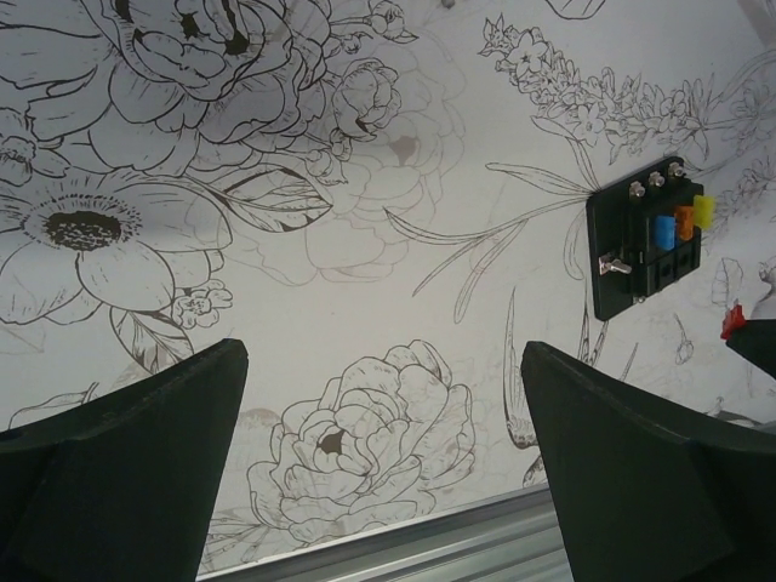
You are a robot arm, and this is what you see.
Relative to my fingertips, how far to the side is the small red fuse located at <734, 321> in centimetres? Digits only. Use signs: + is right. Answer: +19.7
For alignment with the blue fuse located at <663, 223>, what lateral step should the arm take in centimetres? Digits only. Positive means right. Answer: +15.8
Along the approach axis only, how far from the fingertips to the small red fuse located at <734, 321> in centimetres? Digits only. Answer: 7.2
